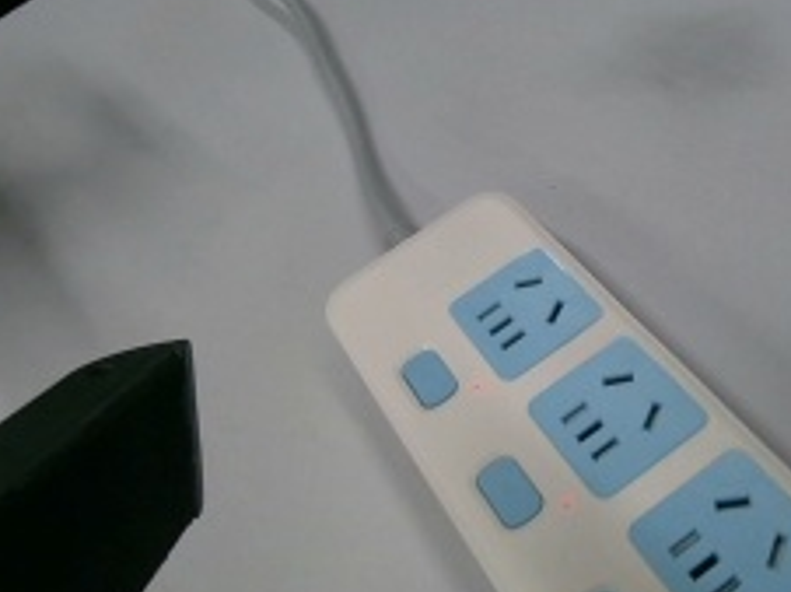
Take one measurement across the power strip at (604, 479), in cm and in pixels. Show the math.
Real span ≈ 7.0 cm
Opposite edges: (498, 586), (701, 383)
Span in the image = √((701 - 498)² + (586 - 383)²) = 287 px
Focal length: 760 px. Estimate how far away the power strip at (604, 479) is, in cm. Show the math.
Depth = focal length × real span / span in the image = 760 × 7.0 / 287 = 18.5 cm
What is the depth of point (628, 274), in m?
0.25
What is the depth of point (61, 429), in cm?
7.1
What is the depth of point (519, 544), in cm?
18.1
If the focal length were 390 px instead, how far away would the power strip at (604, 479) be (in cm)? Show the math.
Depth = focal length × real span / span in the image = 390 × 7.0 / 287 = 9.5 cm
